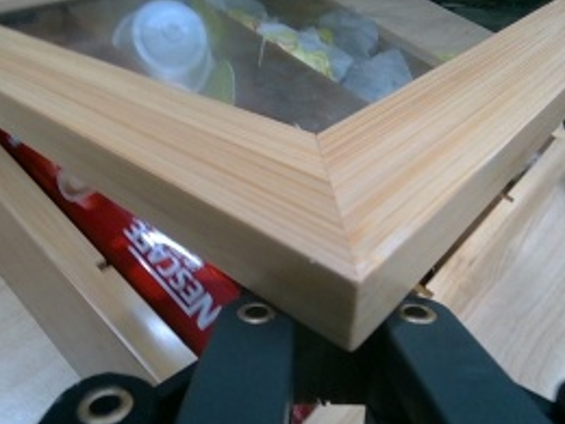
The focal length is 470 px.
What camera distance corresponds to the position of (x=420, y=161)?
81 mm

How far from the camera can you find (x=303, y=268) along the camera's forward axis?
6.5cm

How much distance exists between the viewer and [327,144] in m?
0.08

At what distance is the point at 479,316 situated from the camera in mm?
245

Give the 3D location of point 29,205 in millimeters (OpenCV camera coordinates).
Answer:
(-77, -2, 140)

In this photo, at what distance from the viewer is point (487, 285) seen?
0.26 meters

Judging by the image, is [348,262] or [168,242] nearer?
[348,262]

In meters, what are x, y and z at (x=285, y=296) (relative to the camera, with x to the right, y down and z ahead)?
(0.000, 0.013, 0.071)

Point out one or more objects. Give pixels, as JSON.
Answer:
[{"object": "white capsule", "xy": [170, 33]}]

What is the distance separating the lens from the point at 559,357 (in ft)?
0.78

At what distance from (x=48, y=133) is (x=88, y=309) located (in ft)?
0.18

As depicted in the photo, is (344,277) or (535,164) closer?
(344,277)

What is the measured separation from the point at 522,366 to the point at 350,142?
197 mm

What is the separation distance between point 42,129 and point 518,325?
24.0cm

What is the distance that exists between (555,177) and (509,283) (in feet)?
0.25

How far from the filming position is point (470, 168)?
80 millimetres

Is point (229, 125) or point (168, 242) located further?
point (168, 242)

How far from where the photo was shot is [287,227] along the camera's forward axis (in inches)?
2.64
